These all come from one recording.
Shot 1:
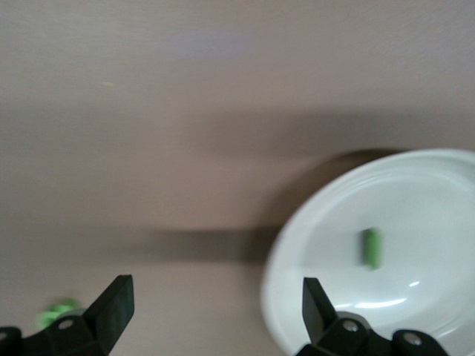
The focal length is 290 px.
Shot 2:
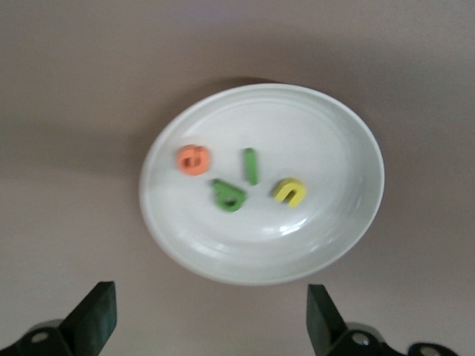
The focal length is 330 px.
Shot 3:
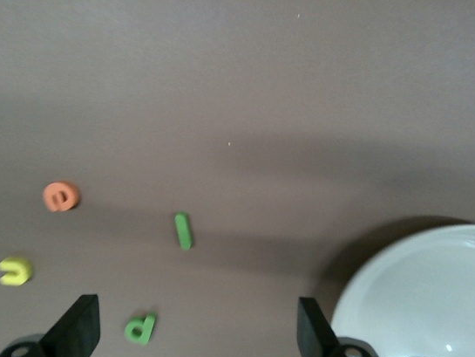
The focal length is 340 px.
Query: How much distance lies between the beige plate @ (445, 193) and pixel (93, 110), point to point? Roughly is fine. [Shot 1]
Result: 24 centimetres
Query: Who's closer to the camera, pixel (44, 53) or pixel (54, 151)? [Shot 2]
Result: pixel (44, 53)
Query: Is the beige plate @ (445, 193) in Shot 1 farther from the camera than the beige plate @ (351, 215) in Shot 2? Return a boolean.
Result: false
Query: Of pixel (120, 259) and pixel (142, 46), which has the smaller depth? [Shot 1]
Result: pixel (142, 46)
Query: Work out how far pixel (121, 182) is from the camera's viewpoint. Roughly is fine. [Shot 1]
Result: 20 centimetres
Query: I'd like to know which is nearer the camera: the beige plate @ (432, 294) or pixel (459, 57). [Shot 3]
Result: pixel (459, 57)
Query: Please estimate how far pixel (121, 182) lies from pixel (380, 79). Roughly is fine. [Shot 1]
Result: 18 centimetres
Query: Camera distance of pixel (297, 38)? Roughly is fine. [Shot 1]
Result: 17 centimetres
